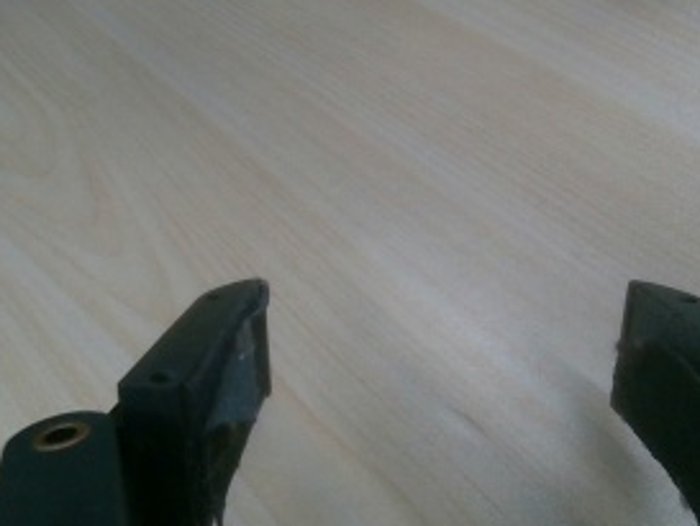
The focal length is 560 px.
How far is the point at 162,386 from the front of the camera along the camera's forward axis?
0.066m

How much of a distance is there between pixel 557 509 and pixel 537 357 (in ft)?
0.106

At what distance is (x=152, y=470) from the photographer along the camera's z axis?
0.067 m

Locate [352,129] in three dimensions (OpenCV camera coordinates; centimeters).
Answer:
(0.1, -4.1, 17.1)

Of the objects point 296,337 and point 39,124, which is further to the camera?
point 39,124

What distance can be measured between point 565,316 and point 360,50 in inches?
4.50

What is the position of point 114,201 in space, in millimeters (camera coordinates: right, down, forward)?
(-71, -19, 176)

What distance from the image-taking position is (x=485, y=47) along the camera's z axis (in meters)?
0.178

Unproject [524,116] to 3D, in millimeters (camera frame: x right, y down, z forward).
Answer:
(51, -43, 161)

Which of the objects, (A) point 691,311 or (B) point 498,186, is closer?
(A) point 691,311

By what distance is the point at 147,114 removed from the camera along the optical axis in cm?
19.3

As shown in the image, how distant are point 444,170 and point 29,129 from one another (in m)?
0.145

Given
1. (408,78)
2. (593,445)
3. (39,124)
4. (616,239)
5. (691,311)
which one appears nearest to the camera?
(691,311)

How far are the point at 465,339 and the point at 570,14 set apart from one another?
0.120 metres

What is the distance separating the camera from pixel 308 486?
4.76 inches

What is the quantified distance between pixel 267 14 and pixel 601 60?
0.119m

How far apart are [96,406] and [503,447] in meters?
0.098

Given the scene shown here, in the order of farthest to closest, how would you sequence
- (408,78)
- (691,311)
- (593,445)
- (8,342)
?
1. (408,78)
2. (8,342)
3. (593,445)
4. (691,311)

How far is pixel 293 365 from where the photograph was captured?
136 millimetres

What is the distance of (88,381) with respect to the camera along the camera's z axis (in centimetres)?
14.5

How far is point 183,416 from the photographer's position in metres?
0.066

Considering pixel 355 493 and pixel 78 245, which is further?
pixel 78 245

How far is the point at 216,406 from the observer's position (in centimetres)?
7.4
